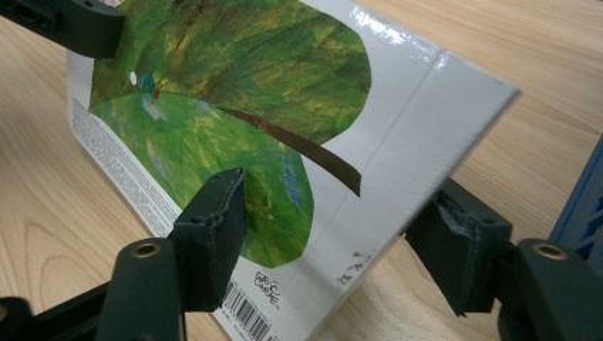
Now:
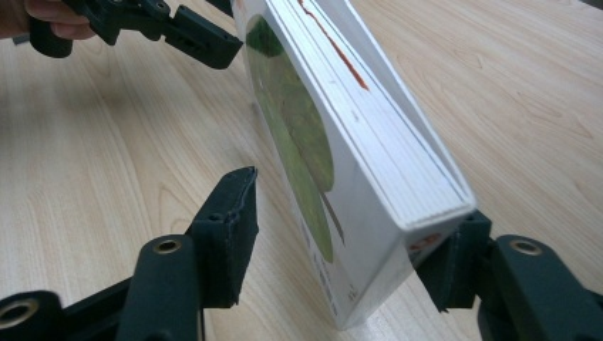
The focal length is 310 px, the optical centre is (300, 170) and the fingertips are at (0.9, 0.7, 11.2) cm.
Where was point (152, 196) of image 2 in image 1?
[16, 236]
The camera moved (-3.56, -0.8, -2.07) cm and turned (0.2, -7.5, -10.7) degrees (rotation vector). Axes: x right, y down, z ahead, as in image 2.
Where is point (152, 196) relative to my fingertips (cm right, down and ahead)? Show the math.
Same point in image 1: (16, 236)
Lens distortion: small
With the camera's turn undone = (16, 236) rotated by (-0.2, 7.5, 10.7) degrees = (76, 185)
Disparity in x = 76 - 152 = -76 px
Pixels from centre = 76 - 300 = -224 px
Depth = (focal length * move right - pixels from centre * move ahead) / disparity = (310 * (-3.56) - (-224) * (-2.07)) / (-76) = (-1103.6 - 463.68) / (-76) = -1567.28 / (-76) = 20.6 cm
Right of the camera = (x - centre x) * depth / focal length = (152 - 300) * 20.6 / 310 = -9.8 cm
Down from the camera = (y - centre y) * depth / focal length = (196 - 170) * 20.6 / 310 = 1.7 cm
From the fingertips = (right, down, depth) - fingertips = (-9.8, 1.7, 20.6) - (0.9, 0.7, 11.2) = (-10.7, 1.0, 9.4) cm
Between the fingers? no
